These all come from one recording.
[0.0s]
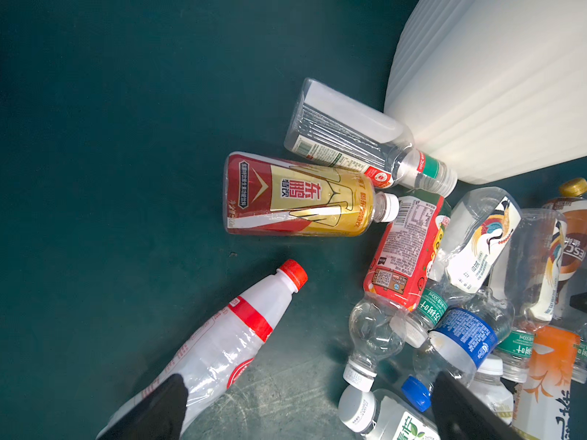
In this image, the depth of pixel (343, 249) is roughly 29 cm.
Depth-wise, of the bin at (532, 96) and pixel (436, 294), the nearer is the bin at (532, 96).
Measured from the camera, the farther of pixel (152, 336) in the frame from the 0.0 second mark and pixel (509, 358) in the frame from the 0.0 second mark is pixel (509, 358) in the frame from the 0.0 second mark.
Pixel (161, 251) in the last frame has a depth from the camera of 25 cm.
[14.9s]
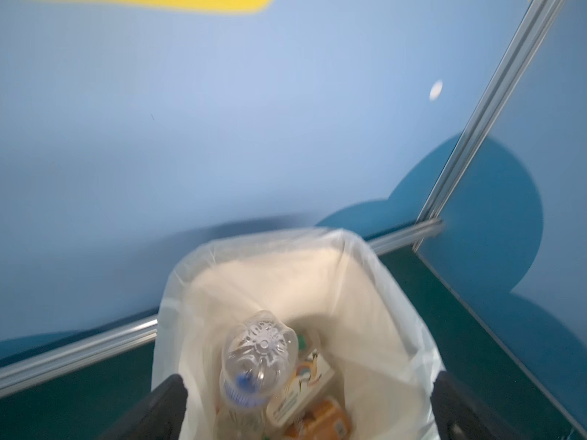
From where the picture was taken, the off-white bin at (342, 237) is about 31 cm away.
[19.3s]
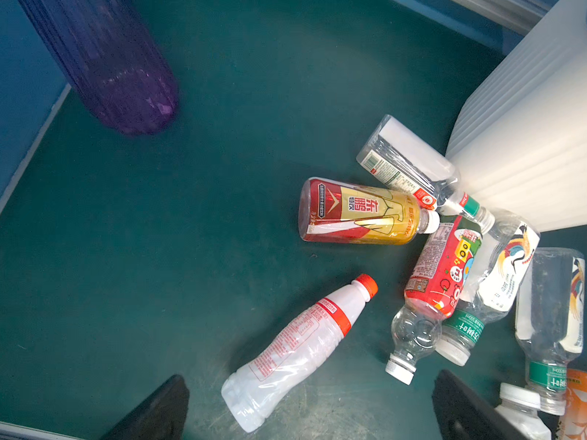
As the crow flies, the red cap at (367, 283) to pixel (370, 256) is 5 cm.
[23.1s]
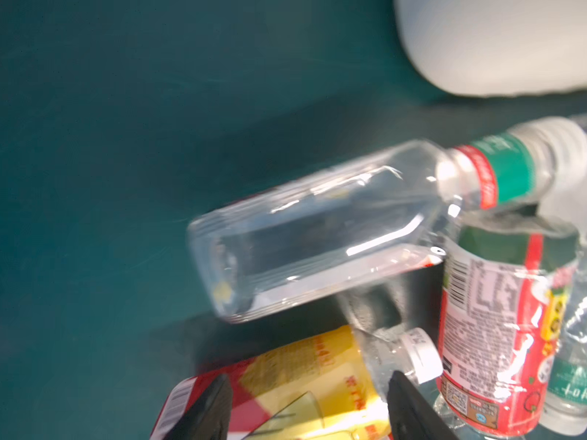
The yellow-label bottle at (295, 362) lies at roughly 15 cm from the camera.
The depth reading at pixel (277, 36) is 16 cm.
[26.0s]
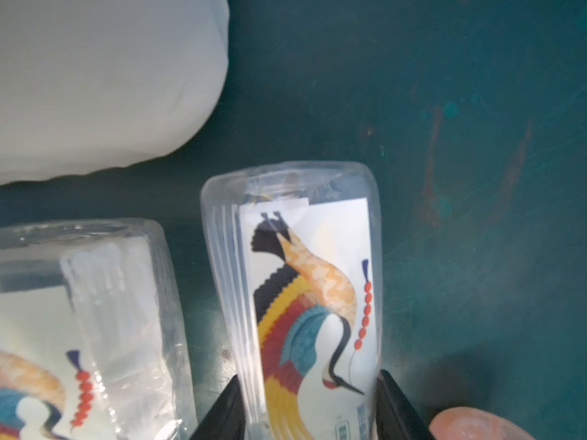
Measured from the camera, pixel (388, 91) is 12 cm away.
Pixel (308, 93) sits 12 cm from the camera.
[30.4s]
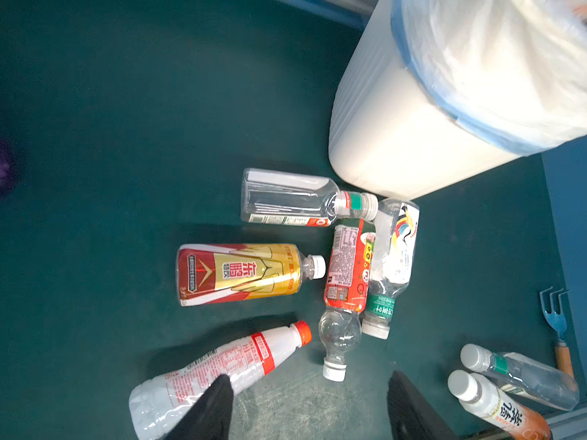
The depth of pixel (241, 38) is 42 cm.
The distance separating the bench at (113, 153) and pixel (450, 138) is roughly 40 cm.
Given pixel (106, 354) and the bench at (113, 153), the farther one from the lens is the bench at (113, 153).
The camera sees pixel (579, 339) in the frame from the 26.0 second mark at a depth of 14 cm.
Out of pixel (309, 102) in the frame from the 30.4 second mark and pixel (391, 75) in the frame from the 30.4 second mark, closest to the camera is pixel (391, 75) in the frame from the 30.4 second mark.
